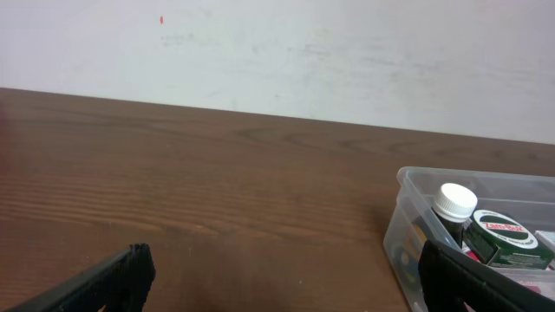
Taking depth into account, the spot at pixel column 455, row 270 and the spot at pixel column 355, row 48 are 52.9 centimetres apart.
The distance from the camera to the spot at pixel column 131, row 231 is 30.3 centimetres.
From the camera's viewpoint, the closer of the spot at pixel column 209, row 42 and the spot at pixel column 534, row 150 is the spot at pixel column 209, row 42.
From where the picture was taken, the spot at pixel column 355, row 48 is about 53.7 centimetres away.
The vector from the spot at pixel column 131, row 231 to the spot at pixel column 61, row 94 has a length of 45.2 centimetres.
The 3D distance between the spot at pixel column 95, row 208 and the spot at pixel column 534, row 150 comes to 84.3 centimetres.
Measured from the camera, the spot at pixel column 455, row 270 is 7.5 centimetres away.
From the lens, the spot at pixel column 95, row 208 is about 32.6 centimetres away.
